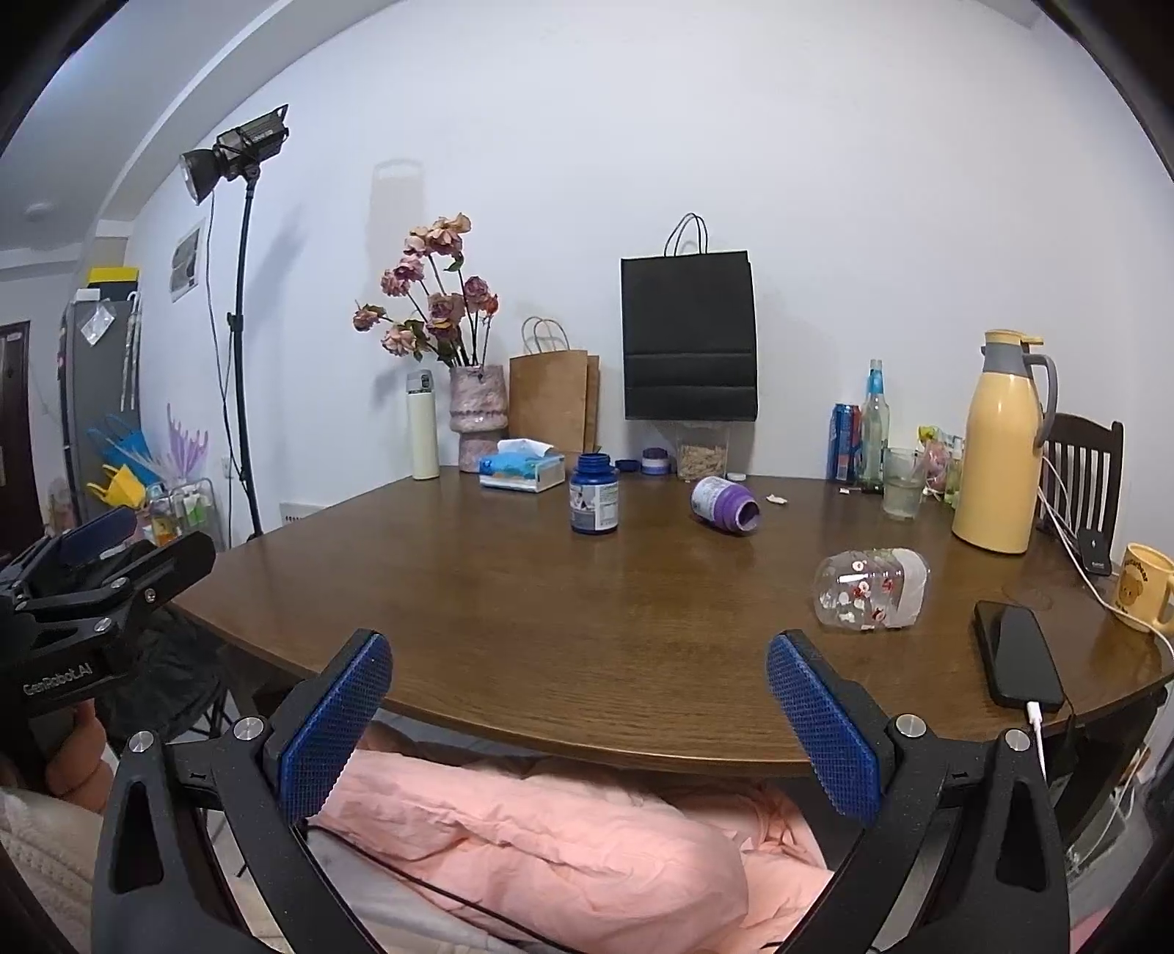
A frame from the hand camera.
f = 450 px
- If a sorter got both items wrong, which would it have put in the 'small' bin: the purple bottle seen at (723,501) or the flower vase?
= the flower vase
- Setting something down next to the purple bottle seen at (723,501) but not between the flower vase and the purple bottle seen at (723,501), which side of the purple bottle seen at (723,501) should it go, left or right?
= right
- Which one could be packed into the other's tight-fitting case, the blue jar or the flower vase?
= the blue jar
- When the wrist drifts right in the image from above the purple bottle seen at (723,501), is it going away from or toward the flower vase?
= away from
